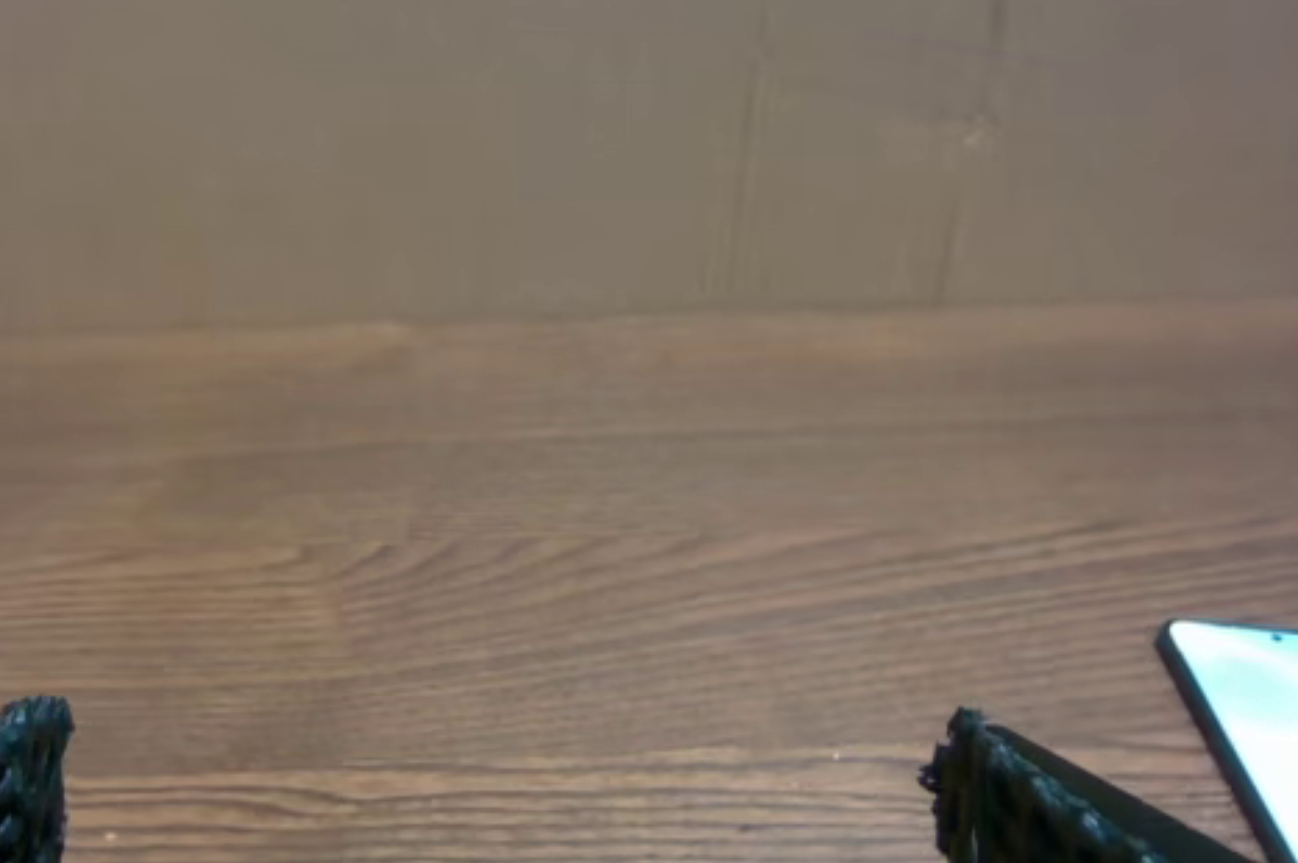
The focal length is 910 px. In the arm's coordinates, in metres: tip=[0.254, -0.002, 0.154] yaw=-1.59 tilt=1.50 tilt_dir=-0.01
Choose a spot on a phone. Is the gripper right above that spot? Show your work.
Phone: at (1293, 694)
Spot straight below the gripper: below the image
Error right in the image ≈ 0.260 m
Error up in the image ≈ 0.154 m
Image right, in the arm's axes = (cos(yaw), sin(yaw)) = (cos(-1.59), sin(-1.59)) = (-0.019, -1.000)
Image up, in the arm's axes = (-sin(yaw), cos(yaw)) = (1.000, -0.019)
Move = error right × image right + error up × image up = 0.260 × (-0.019, -1.000) + 0.154 × (1.000, -0.019) = (0.149, -0.263) m
Target = tip + move = (0.254, -0.002) + (0.149, -0.263) = (0.403, -0.265) m
Distance to move = √(0.149² + (-0.263)²) = 0.302 m
Lined up (within 0.02 m)? 0.302 ≥ 0.02, so no
